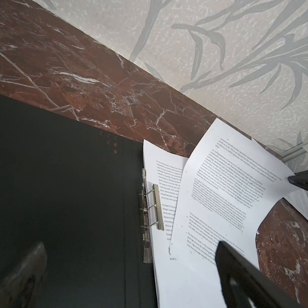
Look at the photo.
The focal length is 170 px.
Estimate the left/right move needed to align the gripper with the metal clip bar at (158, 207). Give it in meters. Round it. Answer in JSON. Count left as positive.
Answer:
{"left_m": -0.05}
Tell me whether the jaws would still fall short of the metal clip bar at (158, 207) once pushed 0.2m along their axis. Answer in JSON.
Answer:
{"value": false}
